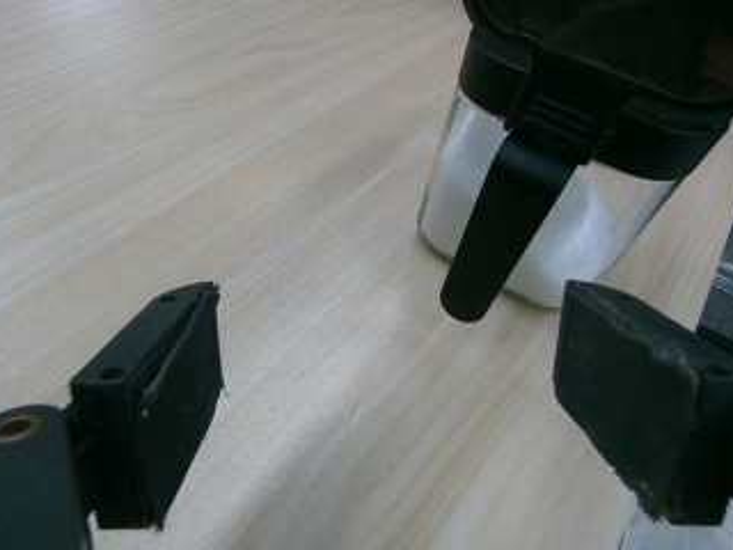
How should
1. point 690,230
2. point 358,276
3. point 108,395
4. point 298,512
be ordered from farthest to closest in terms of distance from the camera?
point 690,230 > point 358,276 > point 298,512 > point 108,395

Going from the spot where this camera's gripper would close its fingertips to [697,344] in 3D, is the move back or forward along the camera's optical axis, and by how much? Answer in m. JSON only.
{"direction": "back", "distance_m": 0.039}

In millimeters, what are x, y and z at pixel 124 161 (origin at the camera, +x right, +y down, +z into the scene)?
(-105, -49, 211)

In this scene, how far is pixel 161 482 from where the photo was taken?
0.069 meters

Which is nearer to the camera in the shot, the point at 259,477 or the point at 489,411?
the point at 259,477

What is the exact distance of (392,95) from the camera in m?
0.276

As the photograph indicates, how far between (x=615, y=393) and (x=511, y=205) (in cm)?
5.9

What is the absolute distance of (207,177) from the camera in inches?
8.37

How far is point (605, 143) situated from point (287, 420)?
4.71 inches

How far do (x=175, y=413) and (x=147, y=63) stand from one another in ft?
0.813

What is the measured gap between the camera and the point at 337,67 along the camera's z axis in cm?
28.6

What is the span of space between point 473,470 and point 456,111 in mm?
112

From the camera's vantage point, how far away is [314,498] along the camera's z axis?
0.138m

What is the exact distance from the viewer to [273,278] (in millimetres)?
184

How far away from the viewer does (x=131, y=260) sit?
179mm

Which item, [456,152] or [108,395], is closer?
[108,395]

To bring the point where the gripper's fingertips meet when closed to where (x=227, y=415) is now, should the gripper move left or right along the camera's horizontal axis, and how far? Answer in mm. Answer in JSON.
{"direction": "left", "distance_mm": 48}

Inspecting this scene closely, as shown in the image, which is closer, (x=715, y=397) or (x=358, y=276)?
(x=715, y=397)

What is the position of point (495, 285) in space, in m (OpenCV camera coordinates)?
(0.038, 0.003, 0.146)

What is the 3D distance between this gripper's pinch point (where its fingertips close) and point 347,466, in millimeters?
59

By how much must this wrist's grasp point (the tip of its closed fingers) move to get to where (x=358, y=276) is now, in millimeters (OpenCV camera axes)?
(-9, -7, 77)

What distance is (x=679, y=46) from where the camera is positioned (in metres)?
0.110

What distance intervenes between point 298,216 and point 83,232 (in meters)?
0.082

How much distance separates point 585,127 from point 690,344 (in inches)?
2.57

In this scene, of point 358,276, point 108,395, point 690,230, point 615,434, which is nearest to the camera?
point 108,395

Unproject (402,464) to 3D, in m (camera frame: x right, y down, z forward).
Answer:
(0.010, 0.056, 0.148)

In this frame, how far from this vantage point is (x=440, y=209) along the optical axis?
0.607 ft
